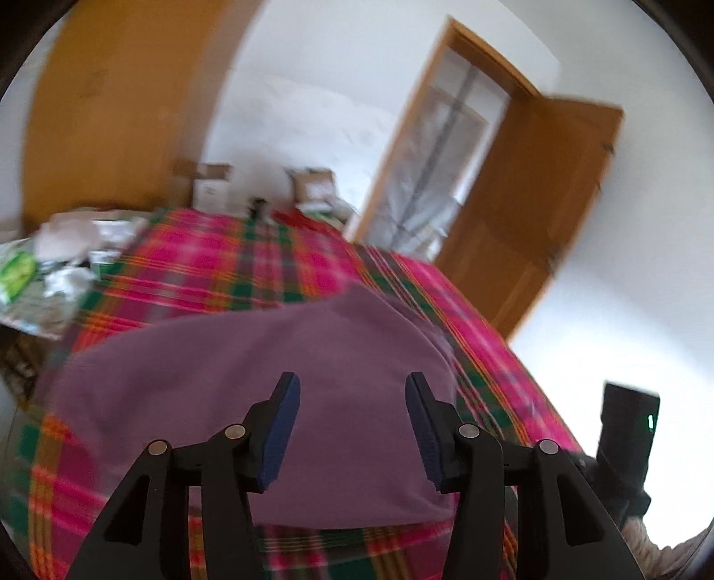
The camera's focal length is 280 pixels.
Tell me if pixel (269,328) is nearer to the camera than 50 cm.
Yes
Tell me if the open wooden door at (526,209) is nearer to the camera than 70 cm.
No
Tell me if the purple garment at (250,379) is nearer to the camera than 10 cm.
No
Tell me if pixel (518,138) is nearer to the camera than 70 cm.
No
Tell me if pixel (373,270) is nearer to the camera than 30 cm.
No
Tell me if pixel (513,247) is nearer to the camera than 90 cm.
No
